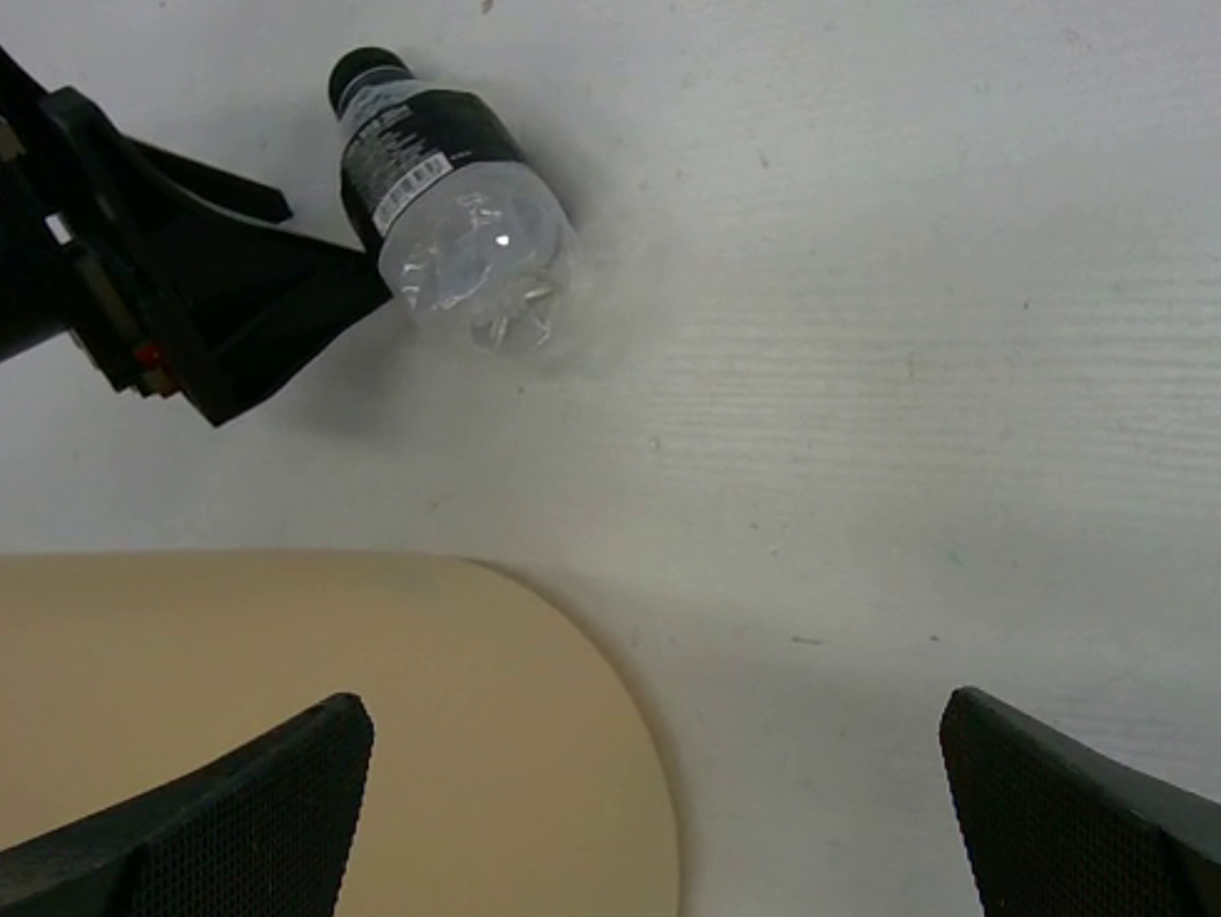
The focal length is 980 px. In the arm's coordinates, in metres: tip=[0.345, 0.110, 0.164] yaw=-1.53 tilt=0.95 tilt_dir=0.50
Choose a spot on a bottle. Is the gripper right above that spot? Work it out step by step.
Bottle: at (472, 232)
Going straight down, the gripper lands at: (946, 607)
Offset right in the picture ≈ -0.127 m
Offset up in the picture ≈ 0.110 m
Picture right, in the arm's axes = (cos(yaw), sin(yaw)) = (cos(-1.53), sin(-1.53)) = (0.041, -0.999)
Picture up, in the arm's axes = (-sin(yaw), cos(yaw)) = (0.999, 0.041)
Move = offset right * picture right + offset up * picture up = -0.127 * (0.041, -0.999) + 0.110 * (0.999, 0.041) = (0.105, 0.131) m
New position = tip + move = (0.345, 0.110) + (0.105, 0.131) = (0.450, 0.241) m
Length of the move = sqrt(0.105^2 + 0.131^2) = 0.168 m
Lined up (within 0.02 m)? 0.168 >= 0.02, so no
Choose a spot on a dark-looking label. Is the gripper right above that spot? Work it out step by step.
Dark-looking label: at (432, 133)
Going straight down, the gripper lands at: (946, 607)
Offset right in the picture ≈ -0.138 m
Offset up in the picture ≈ 0.142 m
Picture right, in the arm's axes = (cos(yaw), sin(yaw)) = (cos(-1.53), sin(-1.53)) = (0.041, -0.999)
Picture up, in the arm's axes = (-sin(yaw), cos(yaw)) = (0.999, 0.041)
Move = offset right * picture right + offset up * picture up = -0.138 * (0.041, -0.999) + 0.142 * (0.999, 0.041) = (0.136, 0.144) m
New position = tip + move = (0.345, 0.110) + (0.136, 0.144) = (0.481, 0.254) m
Length of the move = sqrt(0.136^2 + 0.144^2) = 0.198 m
Lined up (within 0.02 m)? 0.198 >= 0.02, so no
